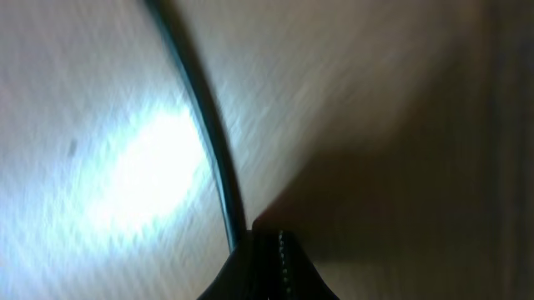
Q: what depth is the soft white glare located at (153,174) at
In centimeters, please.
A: About 9.4 centimeters.
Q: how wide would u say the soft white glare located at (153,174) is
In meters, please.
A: About 0.026 meters.
